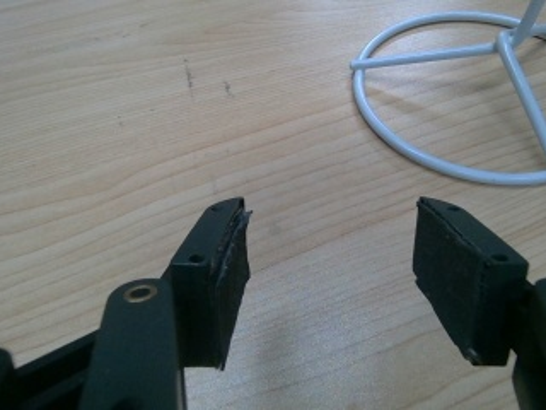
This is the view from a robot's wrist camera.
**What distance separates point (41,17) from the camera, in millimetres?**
287 millimetres.

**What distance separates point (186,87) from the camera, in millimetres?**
223 millimetres.

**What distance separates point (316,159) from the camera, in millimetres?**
182 millimetres.

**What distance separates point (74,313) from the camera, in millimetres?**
154 millimetres.

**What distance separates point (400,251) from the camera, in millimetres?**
151 millimetres.

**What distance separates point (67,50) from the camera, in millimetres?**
259 millimetres.

